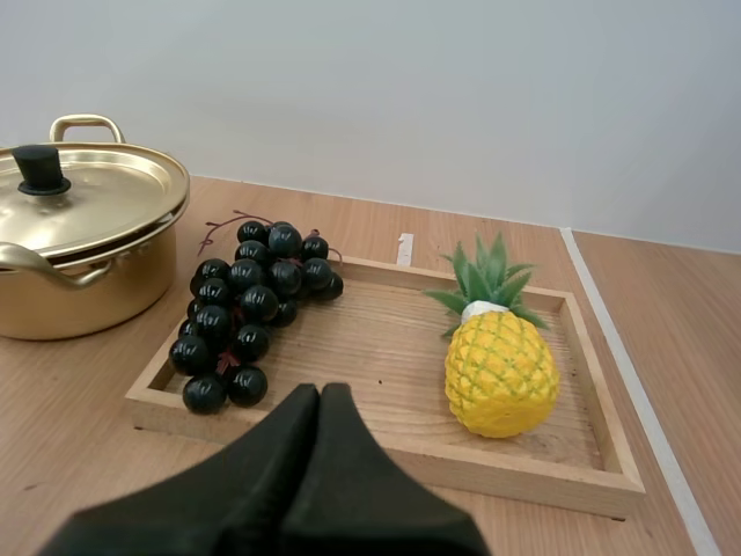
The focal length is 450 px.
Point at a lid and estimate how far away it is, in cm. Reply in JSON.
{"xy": [73, 197], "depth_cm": 28.1}
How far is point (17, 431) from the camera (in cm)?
23.4
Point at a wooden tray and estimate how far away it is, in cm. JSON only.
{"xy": [374, 341], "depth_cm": 30.0}
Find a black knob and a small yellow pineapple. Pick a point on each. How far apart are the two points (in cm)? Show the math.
Black knob: at (37, 161), depth ≈ 26.9 cm
Small yellow pineapple: at (500, 367), depth ≈ 21.6 cm
Gap across the image ≈ 28.8 cm
Depth gap = 26.9 - 21.6 = 5.3 cm
Total distance = sqrt(gap across the image^2 + depth gap^2) = sqrt(28.8^2 + 5.3^2) = 29.3 cm
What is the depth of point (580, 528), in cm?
21.9
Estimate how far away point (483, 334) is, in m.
0.234
